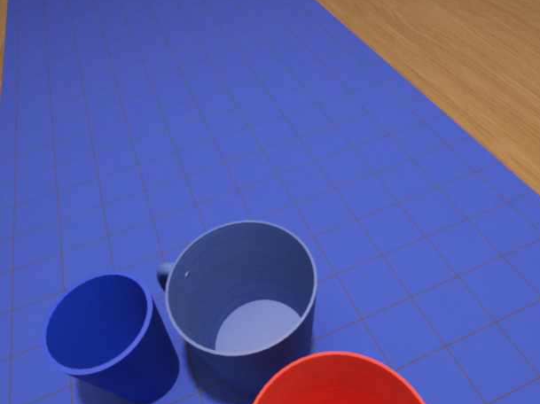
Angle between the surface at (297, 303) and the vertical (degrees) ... 5
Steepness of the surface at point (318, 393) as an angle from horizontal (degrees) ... 85
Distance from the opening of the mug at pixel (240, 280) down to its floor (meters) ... 0.094
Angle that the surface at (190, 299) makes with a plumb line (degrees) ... 5
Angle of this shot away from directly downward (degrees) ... 41
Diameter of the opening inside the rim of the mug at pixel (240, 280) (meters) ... 0.088
